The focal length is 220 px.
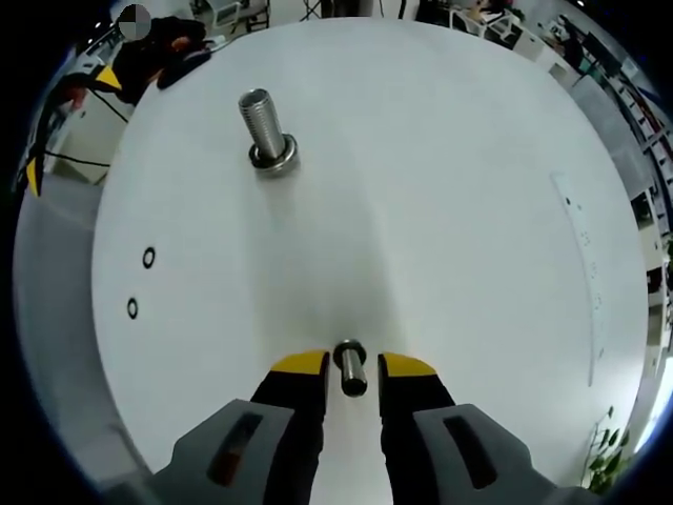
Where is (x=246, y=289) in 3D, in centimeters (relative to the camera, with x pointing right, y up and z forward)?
(-6.5, -2.1, 13.7)

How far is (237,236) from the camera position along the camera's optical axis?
14.4 centimetres

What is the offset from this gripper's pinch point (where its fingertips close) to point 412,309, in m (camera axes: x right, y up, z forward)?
(0.039, 0.029, 0.011)

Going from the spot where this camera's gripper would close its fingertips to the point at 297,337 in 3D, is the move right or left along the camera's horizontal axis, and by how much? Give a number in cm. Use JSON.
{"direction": "left", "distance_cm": 3.4}

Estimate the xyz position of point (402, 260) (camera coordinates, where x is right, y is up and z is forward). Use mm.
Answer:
(37, -1, 143)

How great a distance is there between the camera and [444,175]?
158mm

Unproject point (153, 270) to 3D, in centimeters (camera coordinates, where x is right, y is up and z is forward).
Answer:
(-16.1, -1.1, 13.7)

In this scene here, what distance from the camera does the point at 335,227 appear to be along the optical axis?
14.6 centimetres

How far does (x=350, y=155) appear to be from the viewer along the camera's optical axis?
0.522 ft

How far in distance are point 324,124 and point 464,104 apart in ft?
0.541

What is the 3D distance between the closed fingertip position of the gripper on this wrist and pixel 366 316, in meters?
0.029

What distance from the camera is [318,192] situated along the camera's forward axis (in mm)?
152

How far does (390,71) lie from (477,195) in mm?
180

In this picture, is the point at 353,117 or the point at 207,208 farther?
the point at 353,117

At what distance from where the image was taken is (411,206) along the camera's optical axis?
151 millimetres

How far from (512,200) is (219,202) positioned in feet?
0.818

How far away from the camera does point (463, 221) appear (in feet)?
0.492

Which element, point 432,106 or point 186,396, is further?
point 432,106

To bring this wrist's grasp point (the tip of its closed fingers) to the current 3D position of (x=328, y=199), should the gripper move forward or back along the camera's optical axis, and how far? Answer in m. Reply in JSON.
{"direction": "forward", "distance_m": 0.025}

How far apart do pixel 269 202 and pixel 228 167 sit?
0.182 feet

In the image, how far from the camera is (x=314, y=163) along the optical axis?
157mm

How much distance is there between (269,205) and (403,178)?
0.099 m

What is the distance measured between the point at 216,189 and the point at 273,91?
0.127 m

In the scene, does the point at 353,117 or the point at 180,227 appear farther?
the point at 353,117

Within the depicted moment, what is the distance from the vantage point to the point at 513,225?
15.1 centimetres
